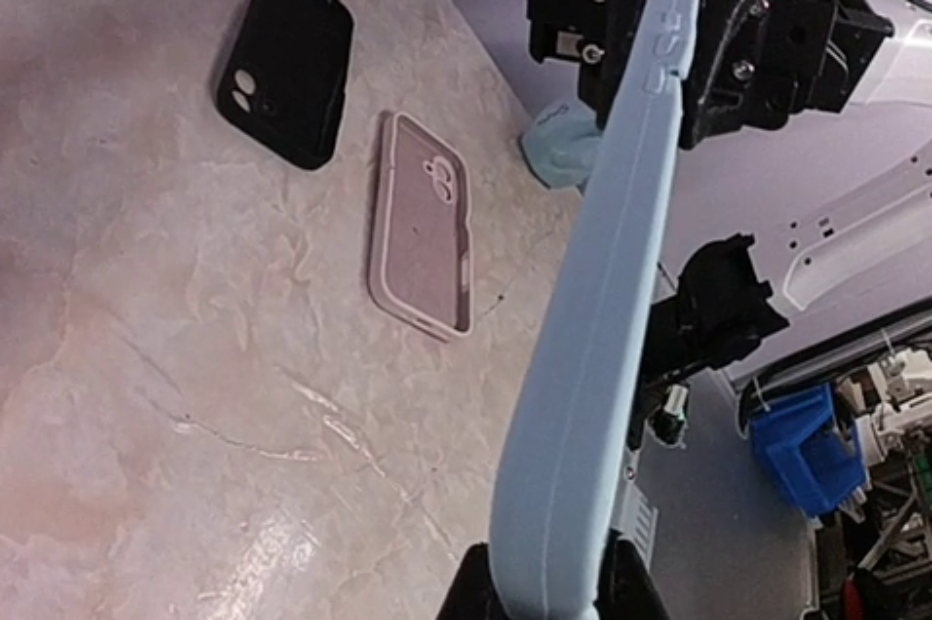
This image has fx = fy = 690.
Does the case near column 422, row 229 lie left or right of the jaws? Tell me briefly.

Left, judging by the image.

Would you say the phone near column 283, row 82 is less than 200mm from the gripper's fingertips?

no

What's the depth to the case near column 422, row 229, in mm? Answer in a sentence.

The camera is 431mm from the case near column 422, row 229.

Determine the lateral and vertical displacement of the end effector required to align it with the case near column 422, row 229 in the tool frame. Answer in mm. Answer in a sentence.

Shift 73mm left and 102mm down.

